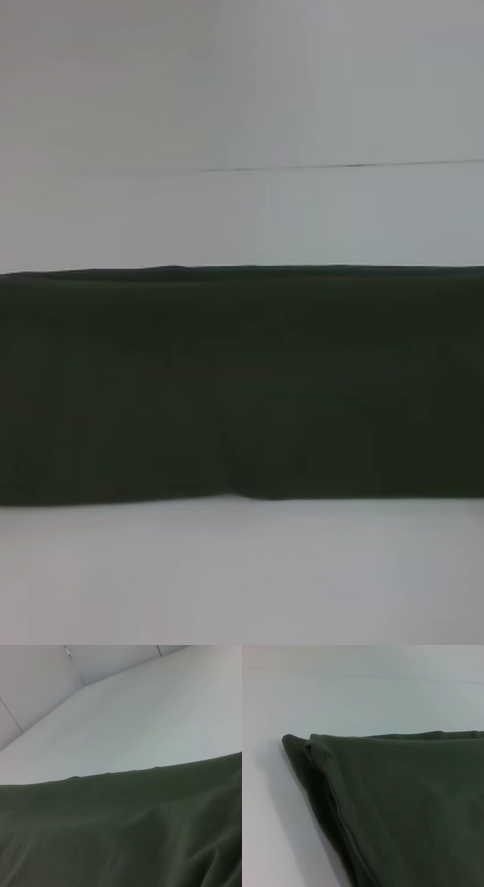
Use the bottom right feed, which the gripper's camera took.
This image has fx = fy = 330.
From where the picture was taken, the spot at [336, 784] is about 276 mm away.
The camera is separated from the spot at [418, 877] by 253 mm.
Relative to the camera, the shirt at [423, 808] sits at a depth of 313 mm.
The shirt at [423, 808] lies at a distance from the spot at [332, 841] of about 103 mm.
